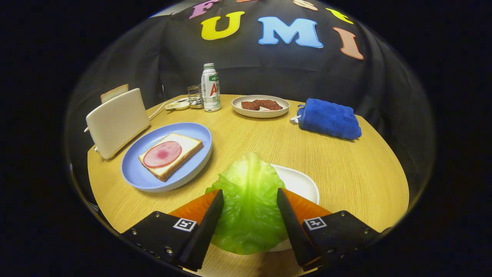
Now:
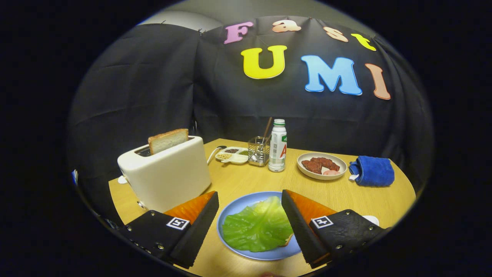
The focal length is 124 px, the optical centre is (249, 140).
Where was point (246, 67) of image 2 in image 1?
[203, 32]
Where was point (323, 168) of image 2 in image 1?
[261, 108]
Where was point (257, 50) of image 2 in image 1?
[216, 18]
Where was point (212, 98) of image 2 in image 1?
[174, 62]
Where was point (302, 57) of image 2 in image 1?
[259, 19]
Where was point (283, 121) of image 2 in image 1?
[211, 64]
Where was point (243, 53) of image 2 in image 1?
[203, 22]
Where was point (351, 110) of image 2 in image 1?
[310, 60]
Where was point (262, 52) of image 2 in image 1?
[220, 19]
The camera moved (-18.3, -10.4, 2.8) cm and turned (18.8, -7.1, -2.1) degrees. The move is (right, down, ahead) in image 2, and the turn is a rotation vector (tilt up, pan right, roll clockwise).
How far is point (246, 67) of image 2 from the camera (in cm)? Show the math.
Same point in image 1: (203, 32)
Lens distortion: too large to triangulate
Depth ~ 69.6 cm
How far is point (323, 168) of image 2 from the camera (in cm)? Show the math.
Same point in image 1: (261, 108)
Lens distortion: too large to triangulate
Depth ~ 39.7 cm
